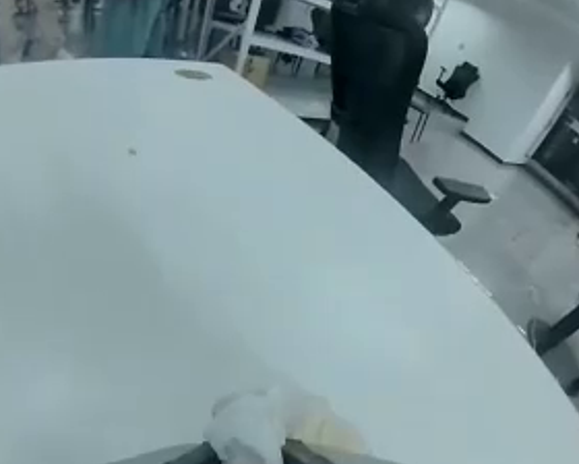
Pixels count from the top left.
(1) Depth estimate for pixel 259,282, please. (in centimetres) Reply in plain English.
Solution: The depth of pixel 259,282 is 17.5cm.
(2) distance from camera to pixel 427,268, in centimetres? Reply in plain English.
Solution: The distance between the lens and pixel 427,268 is 24.6cm.
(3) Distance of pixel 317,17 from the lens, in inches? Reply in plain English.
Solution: The z-distance from the camera to pixel 317,17 is 115.0in.
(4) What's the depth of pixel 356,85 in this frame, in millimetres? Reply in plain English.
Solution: The depth of pixel 356,85 is 858mm.
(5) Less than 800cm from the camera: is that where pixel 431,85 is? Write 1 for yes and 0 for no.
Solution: 1
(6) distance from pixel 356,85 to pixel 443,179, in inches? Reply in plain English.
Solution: The straight-line distance between pixel 356,85 and pixel 443,179 is 15.2in.
